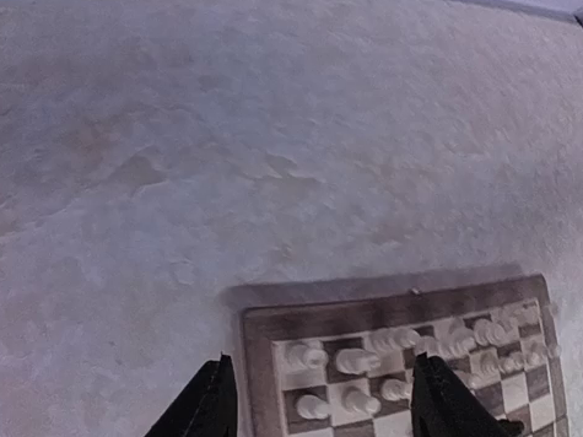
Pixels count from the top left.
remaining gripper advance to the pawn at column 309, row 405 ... 3.7 inches.
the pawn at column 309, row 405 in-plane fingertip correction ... Left by 0.2 inches, down by 6.3 inches.
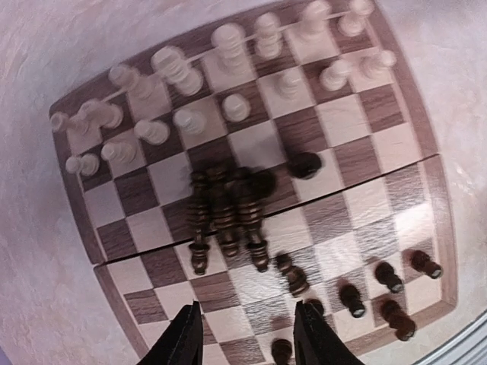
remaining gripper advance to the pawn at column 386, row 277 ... 2.1 inches.
